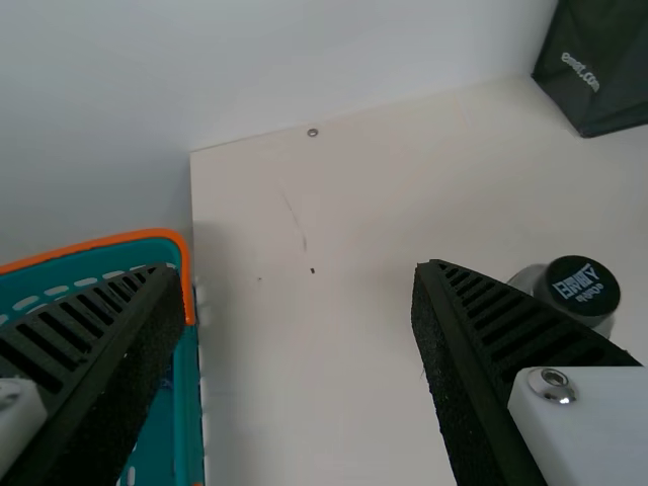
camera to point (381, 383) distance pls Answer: 35.9cm
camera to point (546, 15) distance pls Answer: 48.3cm
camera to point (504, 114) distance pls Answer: 51.3cm
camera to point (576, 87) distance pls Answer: 47.3cm
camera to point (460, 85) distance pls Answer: 54.5cm
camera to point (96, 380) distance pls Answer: 7.5cm
